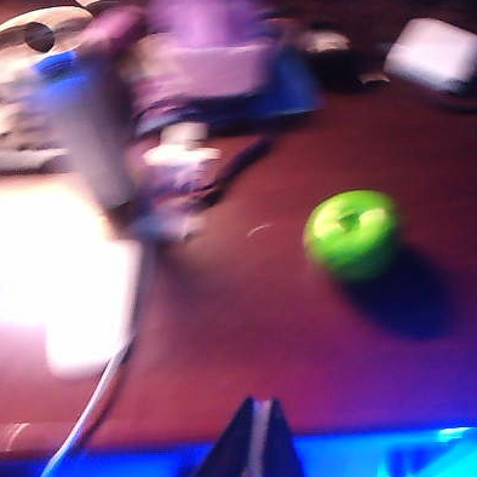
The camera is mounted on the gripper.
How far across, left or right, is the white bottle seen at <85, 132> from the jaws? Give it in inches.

left 7.4 inches

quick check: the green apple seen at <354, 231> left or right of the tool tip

right

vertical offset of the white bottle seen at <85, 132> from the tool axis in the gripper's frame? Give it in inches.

down 4.2 inches

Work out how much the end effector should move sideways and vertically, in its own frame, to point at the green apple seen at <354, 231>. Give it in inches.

right 1.6 inches, then down 7.2 inches

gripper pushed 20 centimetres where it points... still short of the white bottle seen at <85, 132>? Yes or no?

yes

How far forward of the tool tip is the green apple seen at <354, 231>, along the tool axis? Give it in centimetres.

33.1 centimetres

